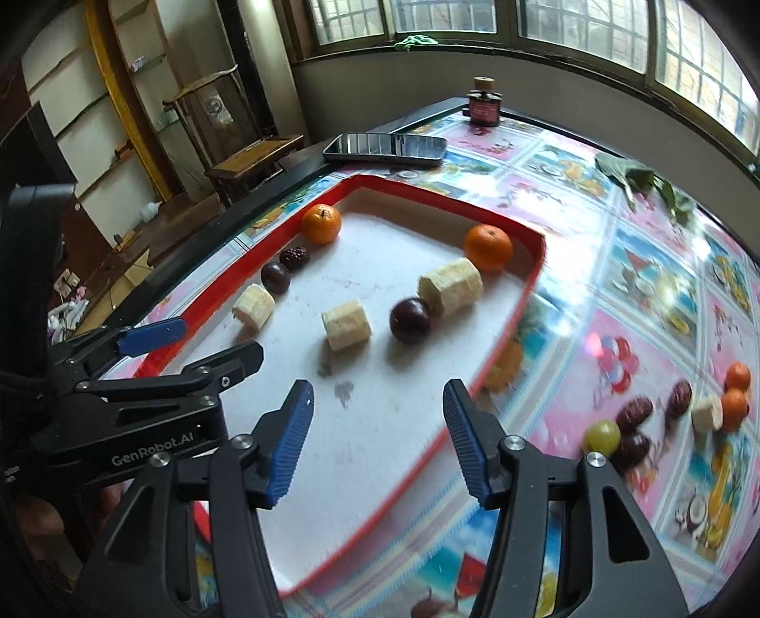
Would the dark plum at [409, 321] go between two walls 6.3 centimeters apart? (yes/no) yes
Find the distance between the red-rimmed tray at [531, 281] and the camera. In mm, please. around 179 millimeters
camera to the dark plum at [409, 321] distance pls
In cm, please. around 17.5 centimeters
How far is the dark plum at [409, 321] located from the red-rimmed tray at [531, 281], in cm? around 9.0 centimeters
